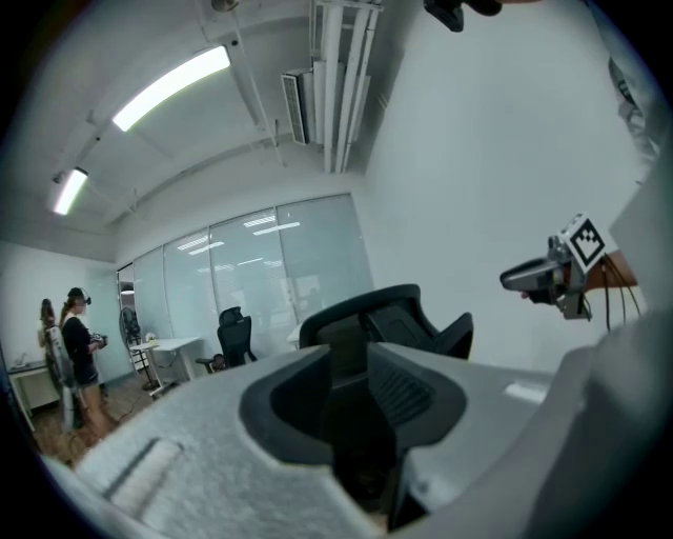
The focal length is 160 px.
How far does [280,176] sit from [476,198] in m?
2.31

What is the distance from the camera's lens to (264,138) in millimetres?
1703

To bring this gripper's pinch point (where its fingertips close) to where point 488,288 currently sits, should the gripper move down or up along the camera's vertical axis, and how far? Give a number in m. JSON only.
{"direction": "down", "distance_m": 0.057}

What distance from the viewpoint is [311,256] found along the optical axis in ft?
6.44

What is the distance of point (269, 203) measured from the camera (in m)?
1.96

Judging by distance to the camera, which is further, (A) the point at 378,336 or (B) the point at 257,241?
(B) the point at 257,241

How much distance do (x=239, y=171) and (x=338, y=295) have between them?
2386 millimetres

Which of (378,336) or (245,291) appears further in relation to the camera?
(245,291)

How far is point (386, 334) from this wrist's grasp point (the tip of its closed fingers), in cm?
12.4

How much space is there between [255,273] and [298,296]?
64.1cm

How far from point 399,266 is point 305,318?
127.7cm

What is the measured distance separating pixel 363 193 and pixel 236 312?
2.16m

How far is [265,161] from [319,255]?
1.70 m

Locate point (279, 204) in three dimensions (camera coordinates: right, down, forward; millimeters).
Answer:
(-855, -865, 1972)

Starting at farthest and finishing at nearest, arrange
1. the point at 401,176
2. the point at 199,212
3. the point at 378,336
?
the point at 199,212
the point at 401,176
the point at 378,336

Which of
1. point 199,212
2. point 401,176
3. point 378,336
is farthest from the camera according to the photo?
point 199,212

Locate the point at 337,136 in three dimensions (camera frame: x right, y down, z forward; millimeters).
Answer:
(-65, -1546, 1534)

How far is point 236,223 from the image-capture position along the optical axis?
1.91m

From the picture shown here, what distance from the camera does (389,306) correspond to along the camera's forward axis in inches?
10.25

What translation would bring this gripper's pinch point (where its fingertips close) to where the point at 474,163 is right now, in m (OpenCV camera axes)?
(0.661, -0.586, 0.464)

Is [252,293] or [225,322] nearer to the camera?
[225,322]

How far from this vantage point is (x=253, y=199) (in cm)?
194.8

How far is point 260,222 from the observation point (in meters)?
1.94

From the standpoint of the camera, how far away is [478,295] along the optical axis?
0.75 m

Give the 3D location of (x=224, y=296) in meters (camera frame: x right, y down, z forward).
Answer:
(-1.580, 0.370, 1.822)

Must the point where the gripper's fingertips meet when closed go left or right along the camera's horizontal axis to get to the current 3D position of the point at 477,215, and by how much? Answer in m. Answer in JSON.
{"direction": "right", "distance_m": 0.705}

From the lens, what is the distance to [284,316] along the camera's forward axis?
6.149ft
